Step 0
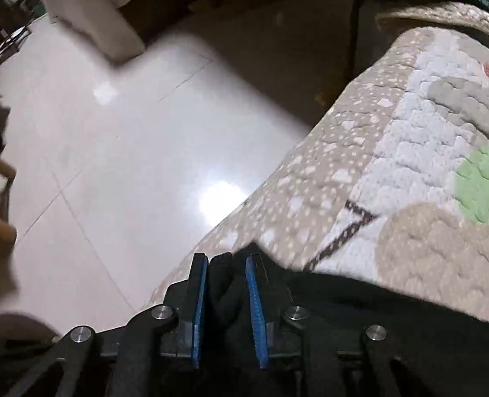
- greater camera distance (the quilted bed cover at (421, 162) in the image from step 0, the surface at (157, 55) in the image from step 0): The surface at (157, 55) in the image from step 0.
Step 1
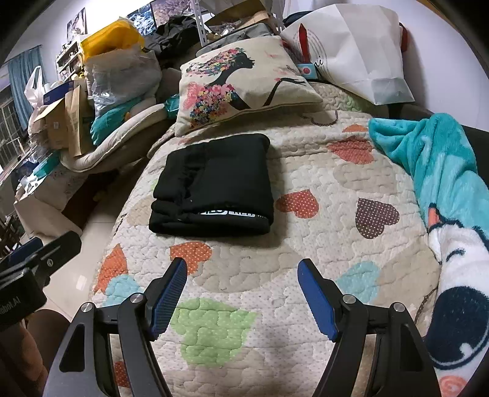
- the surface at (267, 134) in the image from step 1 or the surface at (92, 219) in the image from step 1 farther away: The surface at (92, 219) in the image from step 1.
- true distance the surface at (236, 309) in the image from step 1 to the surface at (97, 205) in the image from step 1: 1.30 m.
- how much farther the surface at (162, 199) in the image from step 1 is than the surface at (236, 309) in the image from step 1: 0.08 m.
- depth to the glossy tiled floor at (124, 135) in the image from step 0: 0.65 m.
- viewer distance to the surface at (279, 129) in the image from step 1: 0.42 m.
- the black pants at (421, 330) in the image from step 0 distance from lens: 0.10 m.
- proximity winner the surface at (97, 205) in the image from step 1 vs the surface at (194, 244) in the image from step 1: The surface at (194, 244) in the image from step 1.
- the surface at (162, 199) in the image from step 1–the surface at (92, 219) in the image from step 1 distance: 1.08 m.
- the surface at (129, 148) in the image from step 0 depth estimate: 0.63 m.
